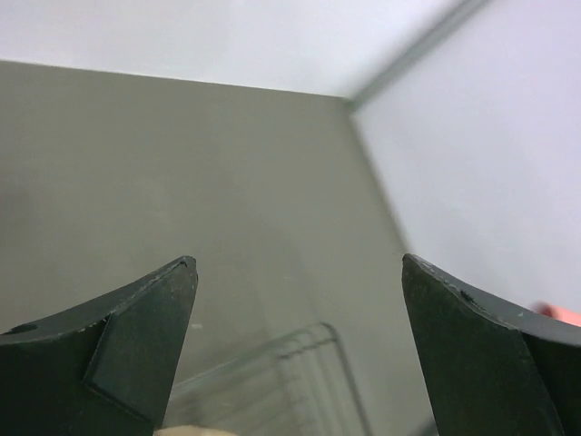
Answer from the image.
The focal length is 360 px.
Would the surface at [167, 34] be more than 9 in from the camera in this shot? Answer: yes
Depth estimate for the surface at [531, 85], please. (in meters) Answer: It's about 0.614 m away.
